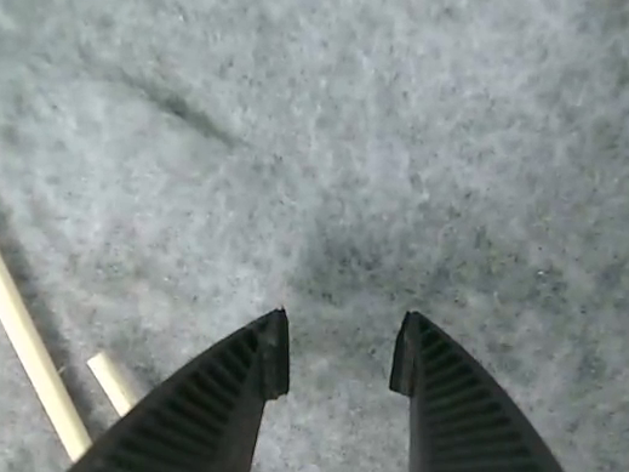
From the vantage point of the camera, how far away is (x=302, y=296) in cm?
13.2

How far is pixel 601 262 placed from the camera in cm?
13.0

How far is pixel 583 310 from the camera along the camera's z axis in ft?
0.435

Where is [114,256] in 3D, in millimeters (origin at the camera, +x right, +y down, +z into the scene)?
(-47, 5, 130)

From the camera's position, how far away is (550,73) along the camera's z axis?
121mm

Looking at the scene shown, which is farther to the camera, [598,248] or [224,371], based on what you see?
[598,248]

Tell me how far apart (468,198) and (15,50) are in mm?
106

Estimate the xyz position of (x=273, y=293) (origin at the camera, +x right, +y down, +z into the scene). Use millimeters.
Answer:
(-10, 14, 132)

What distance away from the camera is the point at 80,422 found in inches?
5.41

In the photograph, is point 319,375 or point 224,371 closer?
point 224,371

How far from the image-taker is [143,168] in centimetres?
12.6

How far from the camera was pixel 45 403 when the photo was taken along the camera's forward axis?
0.134m

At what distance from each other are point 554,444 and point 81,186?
13.2 centimetres

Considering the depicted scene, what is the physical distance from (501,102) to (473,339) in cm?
5.6

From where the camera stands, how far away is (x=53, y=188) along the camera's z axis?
0.126m

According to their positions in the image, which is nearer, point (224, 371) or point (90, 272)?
point (224, 371)

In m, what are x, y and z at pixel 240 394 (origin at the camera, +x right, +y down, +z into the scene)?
(-0.013, 0.029, 0.100)

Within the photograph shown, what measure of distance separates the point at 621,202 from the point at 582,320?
0.030m

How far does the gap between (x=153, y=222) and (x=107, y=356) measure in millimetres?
36

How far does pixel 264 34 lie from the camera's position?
0.120 meters
